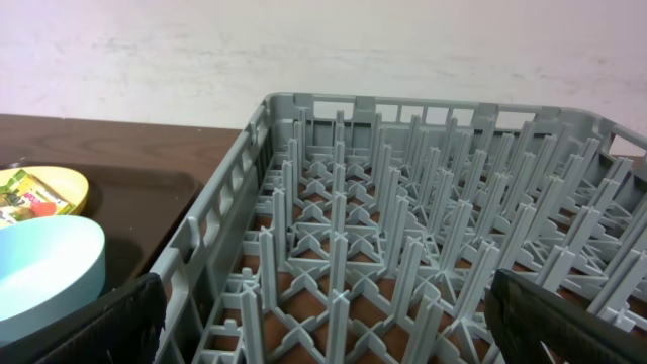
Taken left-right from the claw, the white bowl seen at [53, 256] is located two hundred fifty millimetres left.
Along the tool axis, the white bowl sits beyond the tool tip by one hundred seventy-two millimetres.
